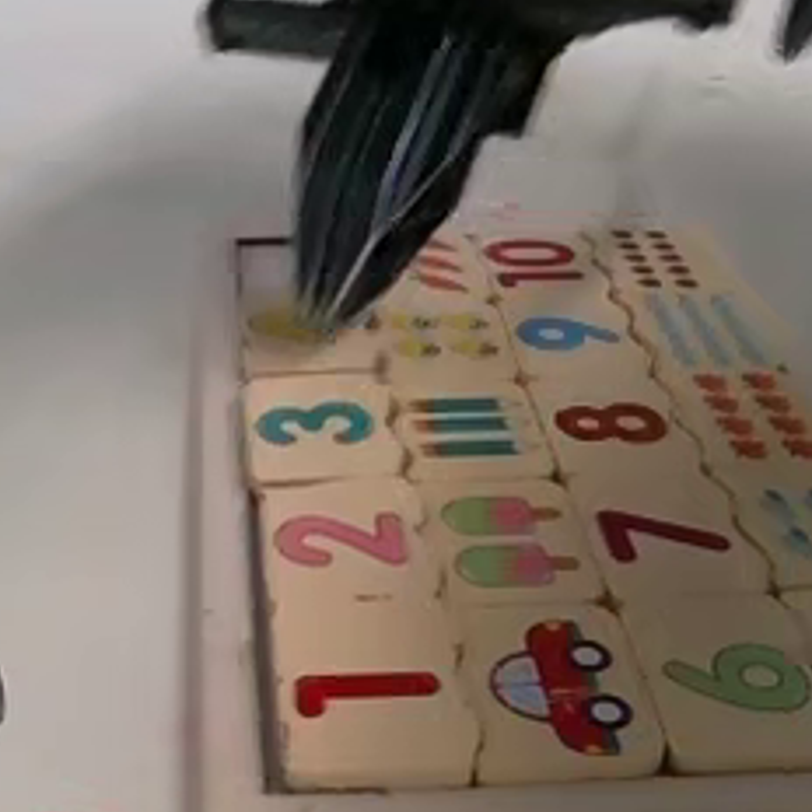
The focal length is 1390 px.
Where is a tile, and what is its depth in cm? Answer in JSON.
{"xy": [551, 673], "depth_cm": 20.7}
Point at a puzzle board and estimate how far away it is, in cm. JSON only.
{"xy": [558, 579], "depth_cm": 22.7}
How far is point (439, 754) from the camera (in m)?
0.193
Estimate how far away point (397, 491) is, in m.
0.245
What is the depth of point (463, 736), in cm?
19.6
